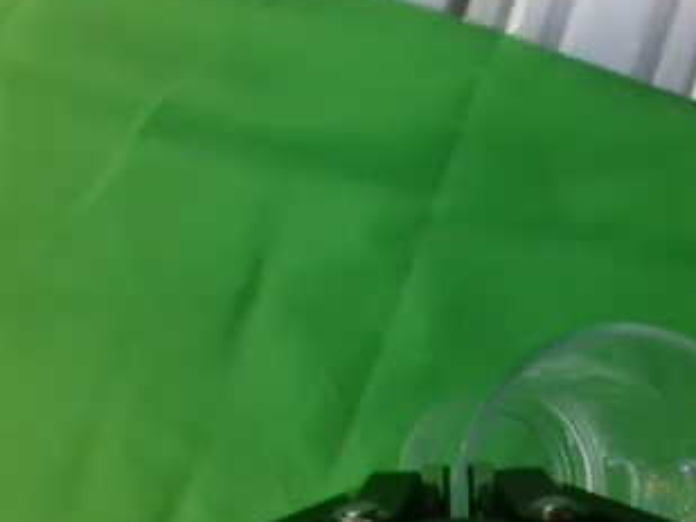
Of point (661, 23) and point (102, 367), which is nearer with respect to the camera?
point (661, 23)

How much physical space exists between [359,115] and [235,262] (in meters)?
0.08

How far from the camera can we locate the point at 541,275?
398 millimetres

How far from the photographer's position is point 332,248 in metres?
0.41

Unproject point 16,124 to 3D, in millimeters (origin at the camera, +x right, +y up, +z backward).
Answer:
(-127, 53, -411)

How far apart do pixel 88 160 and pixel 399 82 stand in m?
0.12

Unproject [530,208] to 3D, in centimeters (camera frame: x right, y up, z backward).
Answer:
(7.1, 2.1, -39.4)

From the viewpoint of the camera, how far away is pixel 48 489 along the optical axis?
1.392 feet

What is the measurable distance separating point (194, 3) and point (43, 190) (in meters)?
0.09

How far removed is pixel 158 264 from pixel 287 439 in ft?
0.28

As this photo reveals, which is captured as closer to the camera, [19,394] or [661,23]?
[661,23]

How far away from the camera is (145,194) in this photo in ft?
1.34

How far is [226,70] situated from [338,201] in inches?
2.62

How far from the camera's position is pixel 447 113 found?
0.39 metres

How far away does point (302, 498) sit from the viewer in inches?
16.35

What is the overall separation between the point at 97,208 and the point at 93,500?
0.378 ft

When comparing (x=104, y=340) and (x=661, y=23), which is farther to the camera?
(x=104, y=340)

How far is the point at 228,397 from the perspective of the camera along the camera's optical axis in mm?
415

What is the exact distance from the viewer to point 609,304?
39.7 centimetres

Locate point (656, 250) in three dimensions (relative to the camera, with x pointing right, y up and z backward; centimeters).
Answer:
(12.2, 0.4, -39.1)

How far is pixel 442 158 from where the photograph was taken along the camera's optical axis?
15.55 inches
